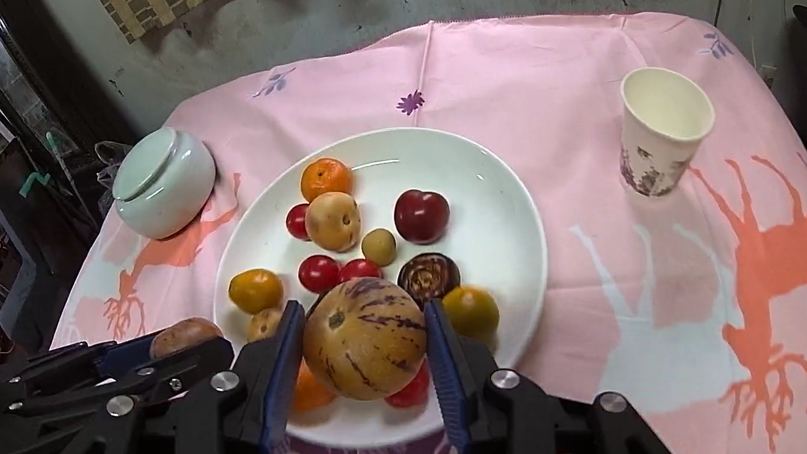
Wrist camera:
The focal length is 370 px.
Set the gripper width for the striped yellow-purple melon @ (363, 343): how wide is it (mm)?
Close to 38 mm.
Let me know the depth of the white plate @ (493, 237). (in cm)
That's 25.8 cm.
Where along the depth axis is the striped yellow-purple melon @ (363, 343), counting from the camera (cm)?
10.3 cm, roughly.
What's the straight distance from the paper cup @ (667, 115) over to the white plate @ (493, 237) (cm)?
They're about 16.8 cm apart.
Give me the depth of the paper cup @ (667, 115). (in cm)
Around 19.8 cm.
